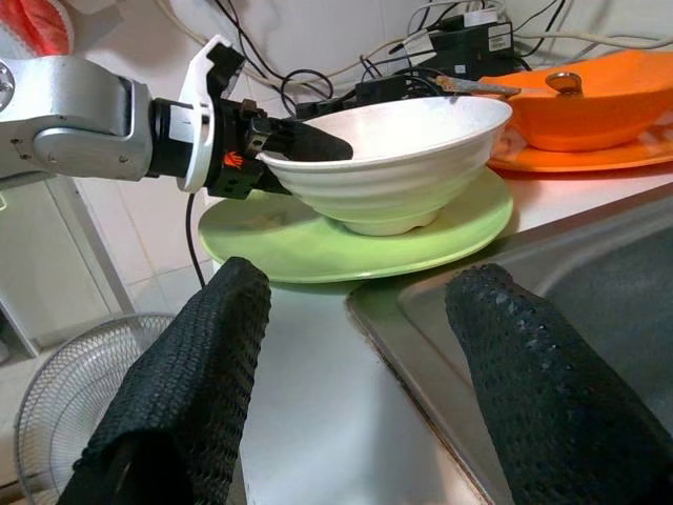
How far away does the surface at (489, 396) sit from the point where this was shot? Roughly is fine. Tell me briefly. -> About 0.08 m.
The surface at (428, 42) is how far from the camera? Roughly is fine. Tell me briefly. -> Maybe 0.68 m.
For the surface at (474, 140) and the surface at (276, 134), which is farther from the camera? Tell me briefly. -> It would be the surface at (276, 134).
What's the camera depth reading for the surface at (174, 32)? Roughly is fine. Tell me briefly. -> 0.68 m or so.
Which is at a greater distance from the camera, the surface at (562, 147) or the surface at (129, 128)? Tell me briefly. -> The surface at (562, 147) is deeper.
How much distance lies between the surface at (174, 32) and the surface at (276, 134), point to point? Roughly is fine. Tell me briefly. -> Roughly 0.56 m in a straight line.
